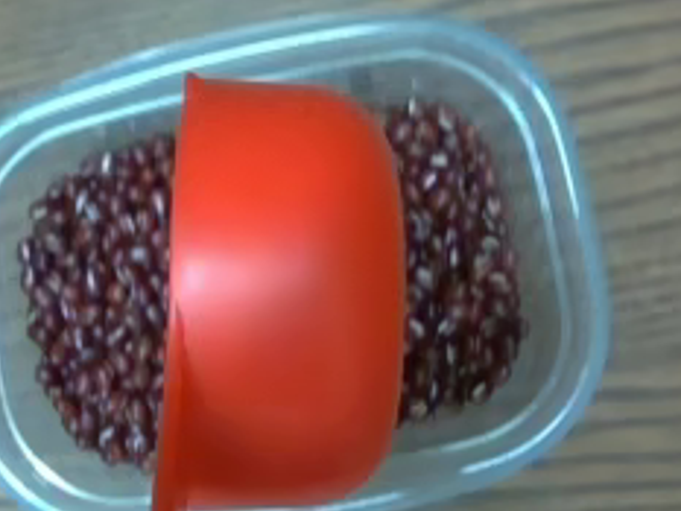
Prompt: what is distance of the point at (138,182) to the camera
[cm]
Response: It's 26 centimetres away.

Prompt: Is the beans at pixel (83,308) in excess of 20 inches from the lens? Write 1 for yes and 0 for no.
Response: 0

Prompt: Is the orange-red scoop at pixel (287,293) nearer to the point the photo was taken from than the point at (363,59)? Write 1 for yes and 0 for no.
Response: 1

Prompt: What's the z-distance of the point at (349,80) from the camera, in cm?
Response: 25 centimetres or so.

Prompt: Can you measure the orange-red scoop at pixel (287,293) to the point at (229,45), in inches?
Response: I'd say 6 inches.

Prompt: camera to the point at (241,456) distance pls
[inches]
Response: It's 4 inches away.

